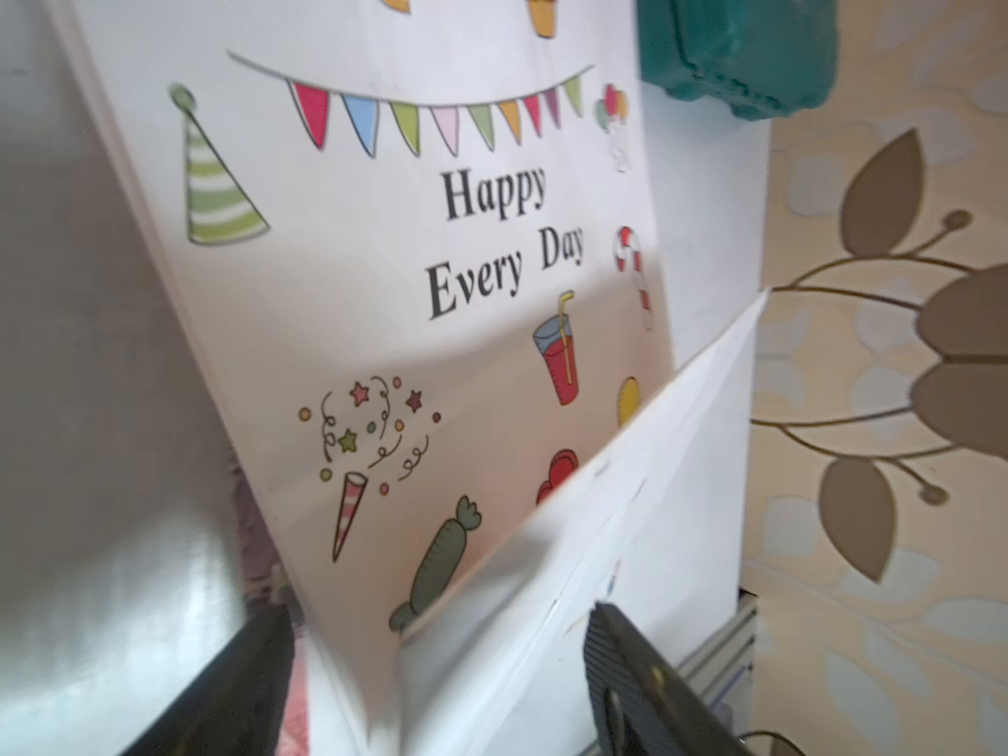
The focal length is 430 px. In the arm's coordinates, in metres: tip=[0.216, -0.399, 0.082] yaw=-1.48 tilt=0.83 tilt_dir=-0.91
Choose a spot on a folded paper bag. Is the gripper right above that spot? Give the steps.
Folded paper bag: pixel (427, 266)
Going straight down, the gripper lands at: (311, 538)
Error right in the image ≈ 0.032 m
Error up in the image ≈ 0.083 m
Image right, in the arm's axes = (cos(yaw), sin(yaw)) = (cos(-1.48), sin(-1.48)) = (0.091, -0.996)
Image up, in the arm's axes = (-sin(yaw), cos(yaw)) = (0.996, 0.091)
Move = error right × image right + error up × image up = 0.032 × (0.091, -0.996) + 0.083 × (0.996, 0.091) = (0.086, -0.024) m
Goal = tip + move = (0.216, -0.399) + (0.086, -0.024) = (0.302, -0.423) m
Length of the move = √(0.086² + (-0.024)²) = 0.089 m
Lined up (within 0.02 m)? 0.089 ≥ 0.02, so no
